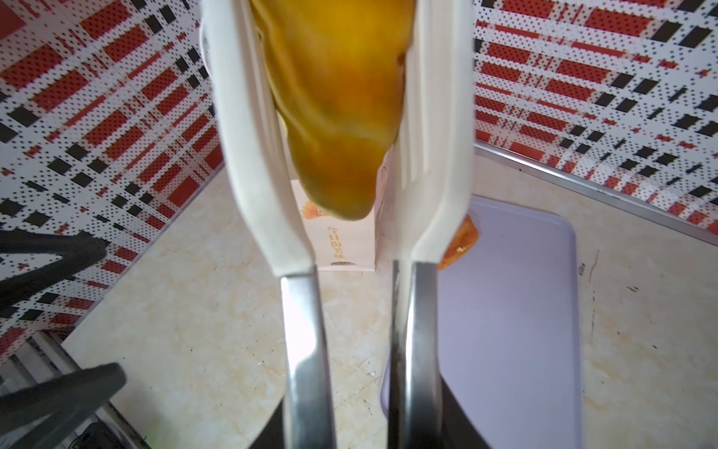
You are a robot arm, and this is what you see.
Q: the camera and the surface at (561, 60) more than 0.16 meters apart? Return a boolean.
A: true
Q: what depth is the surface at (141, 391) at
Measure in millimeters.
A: 404 millimeters
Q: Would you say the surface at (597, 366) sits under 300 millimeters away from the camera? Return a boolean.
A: false
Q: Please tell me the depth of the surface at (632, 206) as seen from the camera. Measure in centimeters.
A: 47.8 centimeters
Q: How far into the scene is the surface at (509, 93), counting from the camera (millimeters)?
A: 486 millimeters
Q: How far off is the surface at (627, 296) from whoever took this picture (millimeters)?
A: 405 millimeters
